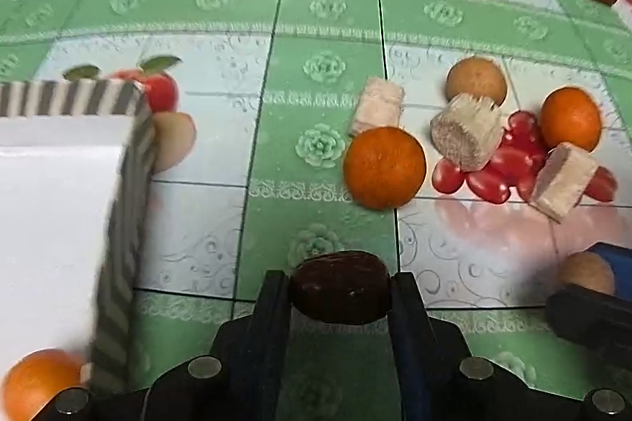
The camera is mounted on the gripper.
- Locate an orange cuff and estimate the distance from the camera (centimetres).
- I can't tell, because I don't see any orange cuff.
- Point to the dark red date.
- (341,287)
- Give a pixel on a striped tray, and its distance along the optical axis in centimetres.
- (127,172), 13.5 cm
